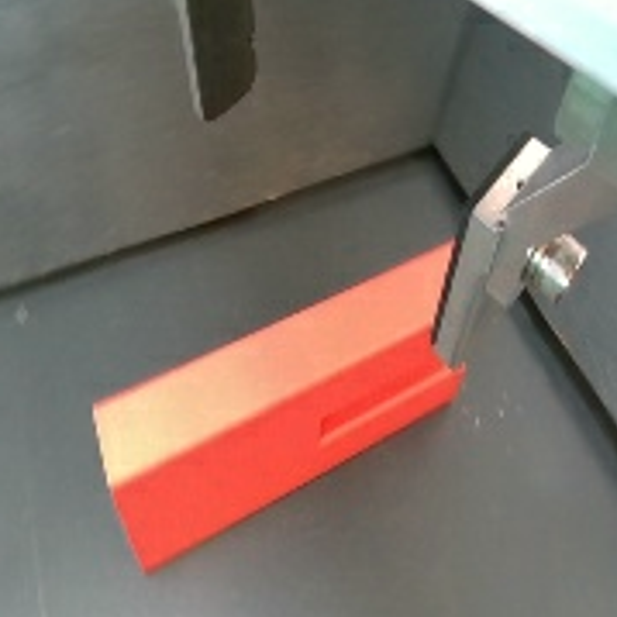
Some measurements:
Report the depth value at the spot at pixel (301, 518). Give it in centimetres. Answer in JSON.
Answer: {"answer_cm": 22.9}
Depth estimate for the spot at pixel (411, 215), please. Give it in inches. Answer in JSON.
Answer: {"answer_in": 12.4}
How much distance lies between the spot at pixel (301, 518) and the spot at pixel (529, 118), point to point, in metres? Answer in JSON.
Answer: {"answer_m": 0.205}
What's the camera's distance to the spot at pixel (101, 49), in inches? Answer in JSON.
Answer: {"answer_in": 10.3}
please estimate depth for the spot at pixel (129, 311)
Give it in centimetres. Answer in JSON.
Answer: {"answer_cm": 27.1}
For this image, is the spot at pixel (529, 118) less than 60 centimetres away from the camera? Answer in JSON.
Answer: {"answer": true}
